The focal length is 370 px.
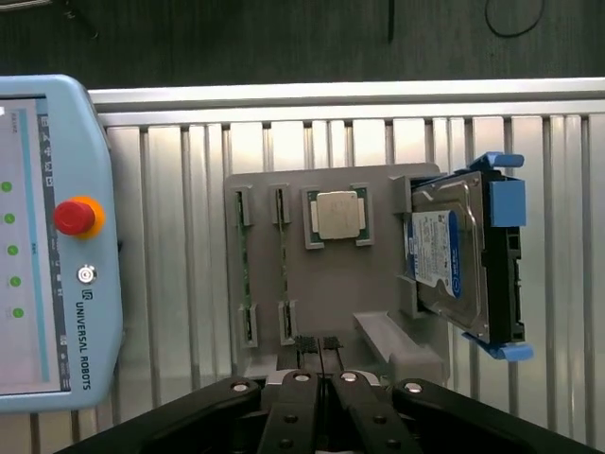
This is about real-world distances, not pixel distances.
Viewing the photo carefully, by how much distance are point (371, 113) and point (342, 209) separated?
0.10m

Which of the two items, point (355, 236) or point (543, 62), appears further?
point (543, 62)

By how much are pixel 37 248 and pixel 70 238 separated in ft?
0.11

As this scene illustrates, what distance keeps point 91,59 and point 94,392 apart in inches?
47.16

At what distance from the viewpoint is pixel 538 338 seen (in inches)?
14.77

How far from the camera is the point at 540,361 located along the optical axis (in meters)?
0.38

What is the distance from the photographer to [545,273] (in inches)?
14.76

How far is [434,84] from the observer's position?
368mm

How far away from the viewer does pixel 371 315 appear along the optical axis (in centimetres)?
35.9

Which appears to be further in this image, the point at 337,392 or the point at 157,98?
the point at 157,98

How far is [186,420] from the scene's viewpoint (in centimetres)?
8.4

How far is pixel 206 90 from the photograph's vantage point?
0.36 meters

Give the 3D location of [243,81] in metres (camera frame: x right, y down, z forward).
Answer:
(-0.187, -0.481, 1.193)

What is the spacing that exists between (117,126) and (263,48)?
0.97 m

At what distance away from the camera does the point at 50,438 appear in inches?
14.40

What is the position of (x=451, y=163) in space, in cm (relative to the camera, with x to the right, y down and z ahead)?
(14.9, -6.8, 37.0)

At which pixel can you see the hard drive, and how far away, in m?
(449, 255), 0.256 m

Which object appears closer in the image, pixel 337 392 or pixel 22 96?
pixel 337 392
